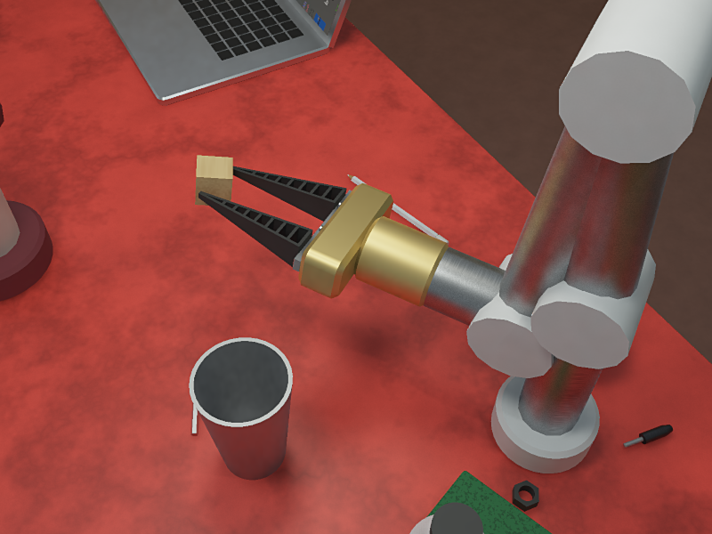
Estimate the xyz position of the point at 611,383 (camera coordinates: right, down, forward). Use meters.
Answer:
(0.225, 0.102, 0.701)

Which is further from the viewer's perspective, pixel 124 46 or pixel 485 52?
pixel 485 52

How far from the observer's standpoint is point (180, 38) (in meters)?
0.99

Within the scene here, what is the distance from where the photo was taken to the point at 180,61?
3.157 ft

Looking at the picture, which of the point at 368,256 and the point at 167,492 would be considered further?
the point at 167,492

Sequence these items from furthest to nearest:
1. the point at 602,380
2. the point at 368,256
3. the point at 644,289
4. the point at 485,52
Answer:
the point at 485,52, the point at 602,380, the point at 368,256, the point at 644,289

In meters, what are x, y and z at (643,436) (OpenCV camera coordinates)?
(0.238, 0.140, 0.659)

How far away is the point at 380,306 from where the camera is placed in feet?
2.46

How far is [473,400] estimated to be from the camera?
0.69 meters

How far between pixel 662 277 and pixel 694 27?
66.29 inches

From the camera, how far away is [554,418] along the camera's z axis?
608 millimetres

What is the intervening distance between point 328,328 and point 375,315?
0.05m

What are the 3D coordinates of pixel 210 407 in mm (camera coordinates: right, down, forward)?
(-111, 107, 609)

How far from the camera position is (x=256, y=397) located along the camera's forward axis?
25.24 inches

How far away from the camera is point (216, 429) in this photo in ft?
1.84

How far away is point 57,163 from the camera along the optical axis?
0.87 metres

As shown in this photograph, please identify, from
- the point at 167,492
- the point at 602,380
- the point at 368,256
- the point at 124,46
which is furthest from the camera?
the point at 124,46

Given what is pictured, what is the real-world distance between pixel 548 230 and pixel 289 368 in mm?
214

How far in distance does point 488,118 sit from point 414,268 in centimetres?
181.5

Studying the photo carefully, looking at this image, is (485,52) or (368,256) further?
(485,52)

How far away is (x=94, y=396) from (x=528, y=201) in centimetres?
47.0

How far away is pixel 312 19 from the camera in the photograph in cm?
100.6

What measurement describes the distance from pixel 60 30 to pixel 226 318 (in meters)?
0.52
